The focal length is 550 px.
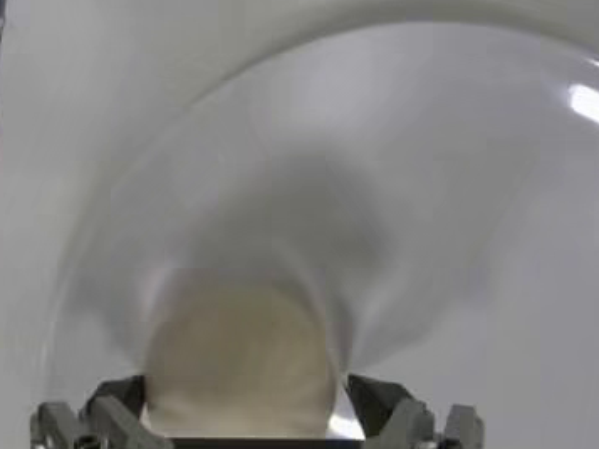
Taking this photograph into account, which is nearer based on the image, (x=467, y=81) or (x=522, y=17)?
(x=467, y=81)

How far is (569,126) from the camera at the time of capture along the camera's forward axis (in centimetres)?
24.0

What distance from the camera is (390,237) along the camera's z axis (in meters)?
0.24

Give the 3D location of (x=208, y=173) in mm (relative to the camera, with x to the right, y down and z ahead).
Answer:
(-38, -21, 226)

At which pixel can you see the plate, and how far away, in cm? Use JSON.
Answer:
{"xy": [437, 196], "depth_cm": 24.5}

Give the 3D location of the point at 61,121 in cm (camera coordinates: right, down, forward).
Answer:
(-10.8, -4.7, 23.9)

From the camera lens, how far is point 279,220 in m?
0.24

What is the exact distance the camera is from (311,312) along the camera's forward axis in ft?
0.77

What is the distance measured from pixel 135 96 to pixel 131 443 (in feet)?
0.51

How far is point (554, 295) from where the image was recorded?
25.1 cm

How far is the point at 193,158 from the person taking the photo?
0.730 feet

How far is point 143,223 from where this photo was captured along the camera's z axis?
220 millimetres

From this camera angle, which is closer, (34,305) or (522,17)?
(34,305)

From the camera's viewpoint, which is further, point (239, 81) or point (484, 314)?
point (484, 314)

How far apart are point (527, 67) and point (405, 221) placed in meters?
0.08

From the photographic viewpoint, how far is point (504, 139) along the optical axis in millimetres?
242

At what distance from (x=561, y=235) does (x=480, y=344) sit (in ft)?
0.19

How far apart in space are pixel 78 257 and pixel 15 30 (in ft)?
0.37
